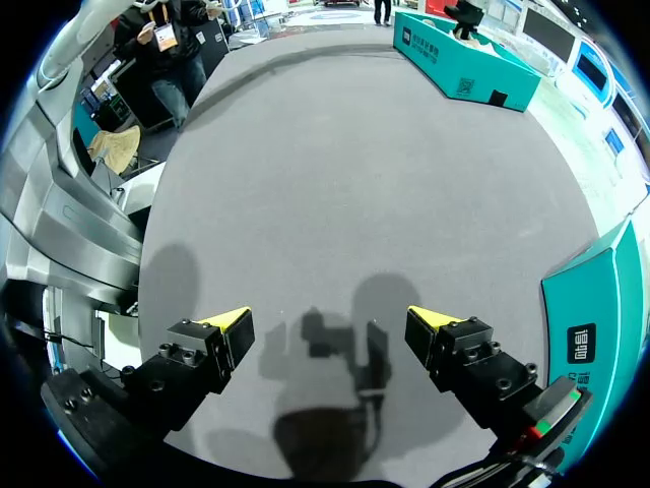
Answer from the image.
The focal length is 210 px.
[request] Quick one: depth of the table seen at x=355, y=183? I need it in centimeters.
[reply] The camera is 27.5 cm from the table seen at x=355, y=183.
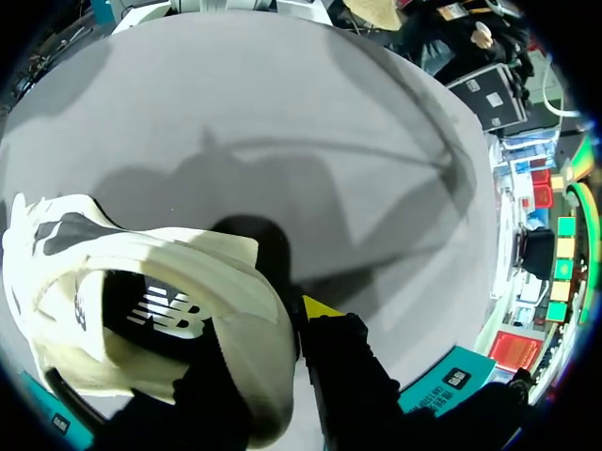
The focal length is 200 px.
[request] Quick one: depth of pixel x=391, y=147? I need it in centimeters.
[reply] The camera is 20.1 cm from pixel x=391, y=147.
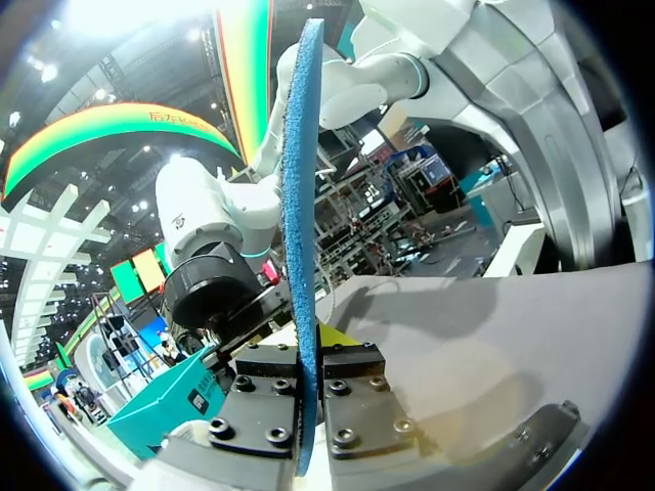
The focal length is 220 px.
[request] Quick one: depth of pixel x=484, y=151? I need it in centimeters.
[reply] The camera is 75.1 cm from pixel x=484, y=151.
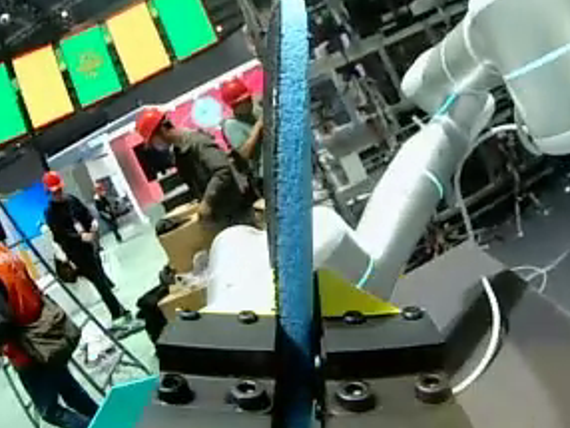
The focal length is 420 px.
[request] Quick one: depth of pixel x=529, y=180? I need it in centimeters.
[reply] The camera is 250.2 cm from pixel x=529, y=180.
